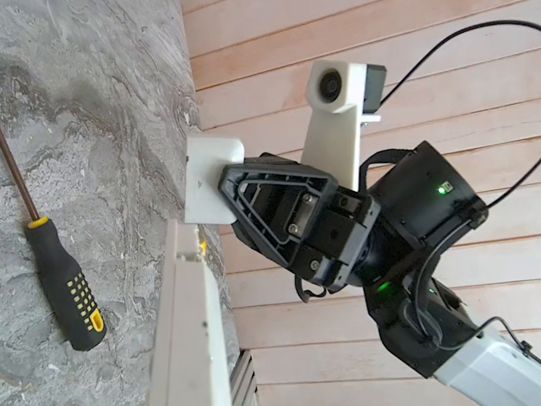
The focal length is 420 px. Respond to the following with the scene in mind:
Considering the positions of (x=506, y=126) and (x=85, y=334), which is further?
(x=506, y=126)

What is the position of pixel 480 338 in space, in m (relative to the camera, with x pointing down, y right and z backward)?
(0.107, 0.169, -0.385)

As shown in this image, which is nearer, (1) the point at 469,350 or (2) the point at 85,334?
(2) the point at 85,334

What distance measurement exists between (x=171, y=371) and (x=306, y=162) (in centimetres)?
25.8

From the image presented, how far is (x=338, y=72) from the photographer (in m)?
0.30

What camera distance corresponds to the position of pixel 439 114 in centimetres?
73.2

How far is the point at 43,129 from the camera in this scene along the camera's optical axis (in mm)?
294

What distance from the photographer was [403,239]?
359 mm

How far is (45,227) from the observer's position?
0.26 m

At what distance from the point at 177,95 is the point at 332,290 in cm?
40.6

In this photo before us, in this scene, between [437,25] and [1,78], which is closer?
[1,78]

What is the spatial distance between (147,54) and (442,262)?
1.824 ft

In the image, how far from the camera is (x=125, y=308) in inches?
14.80

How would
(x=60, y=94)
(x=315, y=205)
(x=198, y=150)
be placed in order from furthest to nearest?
(x=60, y=94) > (x=315, y=205) > (x=198, y=150)

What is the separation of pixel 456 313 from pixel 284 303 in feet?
1.41

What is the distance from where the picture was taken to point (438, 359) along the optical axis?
1.235ft

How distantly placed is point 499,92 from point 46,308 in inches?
27.66

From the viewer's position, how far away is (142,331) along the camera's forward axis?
1.315 ft

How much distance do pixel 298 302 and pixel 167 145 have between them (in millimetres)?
390

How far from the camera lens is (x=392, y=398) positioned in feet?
2.59

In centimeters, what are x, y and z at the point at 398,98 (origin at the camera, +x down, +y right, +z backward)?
(-15.3, 19.3, -73.5)

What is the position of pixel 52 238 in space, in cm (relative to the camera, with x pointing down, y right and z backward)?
(2.3, -14.8, -26.3)

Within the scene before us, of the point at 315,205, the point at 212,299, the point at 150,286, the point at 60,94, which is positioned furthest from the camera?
the point at 150,286
